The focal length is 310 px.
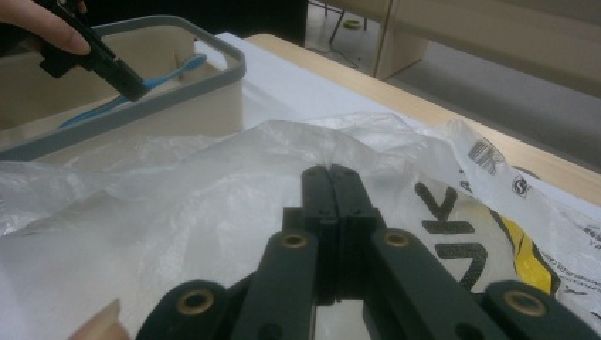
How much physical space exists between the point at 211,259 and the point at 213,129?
15.1cm

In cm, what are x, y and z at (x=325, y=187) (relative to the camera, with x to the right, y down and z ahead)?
(0.8, 0.5, 9.4)

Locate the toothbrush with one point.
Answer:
[175,72]

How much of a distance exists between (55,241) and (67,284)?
47 millimetres

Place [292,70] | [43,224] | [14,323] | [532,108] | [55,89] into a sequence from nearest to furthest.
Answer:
[14,323], [43,224], [55,89], [292,70], [532,108]

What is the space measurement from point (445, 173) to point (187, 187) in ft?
0.781

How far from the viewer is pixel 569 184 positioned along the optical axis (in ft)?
1.252

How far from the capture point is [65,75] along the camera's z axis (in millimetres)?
373

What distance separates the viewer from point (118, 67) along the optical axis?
0.312 metres

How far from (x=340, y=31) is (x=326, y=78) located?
7.287 feet

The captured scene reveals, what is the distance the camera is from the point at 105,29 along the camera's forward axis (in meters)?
0.375

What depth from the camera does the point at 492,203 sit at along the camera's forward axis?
250 millimetres

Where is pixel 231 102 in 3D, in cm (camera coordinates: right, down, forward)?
(-7.5, -7.4, 33.8)

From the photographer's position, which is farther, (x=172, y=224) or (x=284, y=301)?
(x=172, y=224)

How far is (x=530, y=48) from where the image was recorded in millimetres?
1282

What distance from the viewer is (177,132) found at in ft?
1.010

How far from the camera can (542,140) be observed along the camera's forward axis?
1.604 metres

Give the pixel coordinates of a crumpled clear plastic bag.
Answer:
[176, 191]

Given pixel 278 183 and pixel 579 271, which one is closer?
pixel 579 271
